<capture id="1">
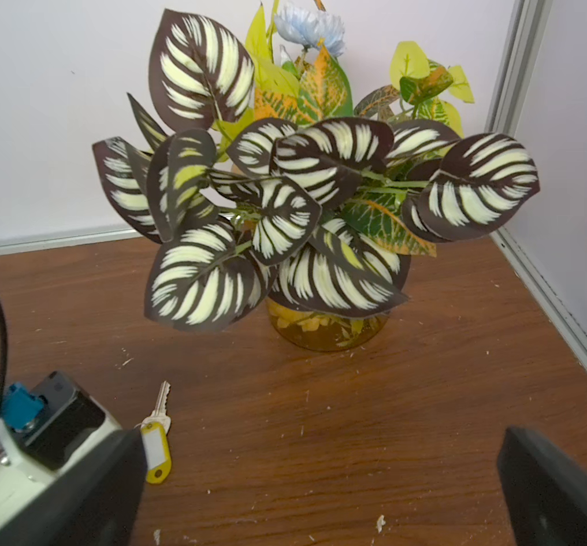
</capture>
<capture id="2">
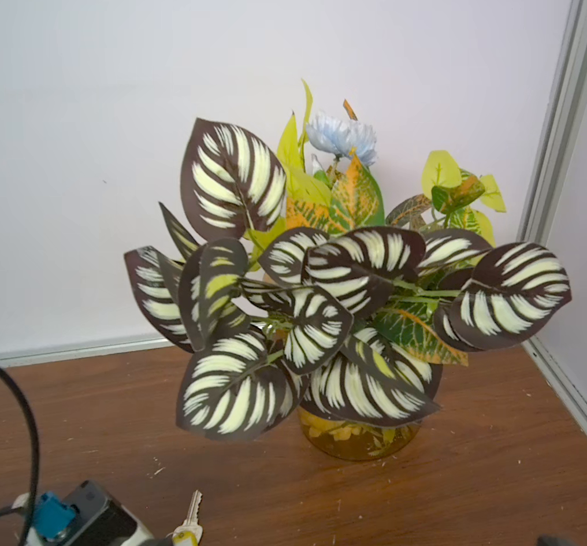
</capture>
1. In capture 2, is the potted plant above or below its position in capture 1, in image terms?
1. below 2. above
1.
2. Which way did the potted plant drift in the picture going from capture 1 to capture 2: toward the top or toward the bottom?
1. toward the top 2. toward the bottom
2.
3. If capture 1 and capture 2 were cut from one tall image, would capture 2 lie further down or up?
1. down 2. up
2.
